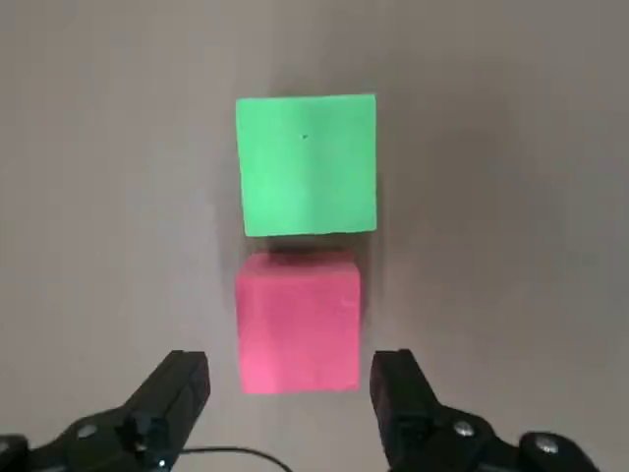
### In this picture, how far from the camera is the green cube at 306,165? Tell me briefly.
The distance from the camera to the green cube at 306,165 is 16.7 centimetres.

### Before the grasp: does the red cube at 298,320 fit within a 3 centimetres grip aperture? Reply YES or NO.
NO.

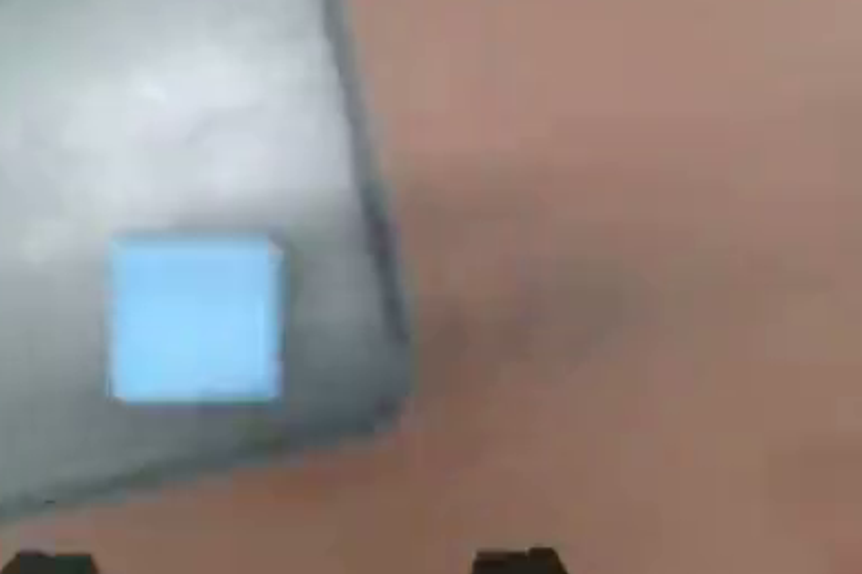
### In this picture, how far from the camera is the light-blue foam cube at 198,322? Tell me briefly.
The distance from the camera to the light-blue foam cube at 198,322 is 31.6 centimetres.

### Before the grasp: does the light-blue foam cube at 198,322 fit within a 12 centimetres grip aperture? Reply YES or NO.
YES.

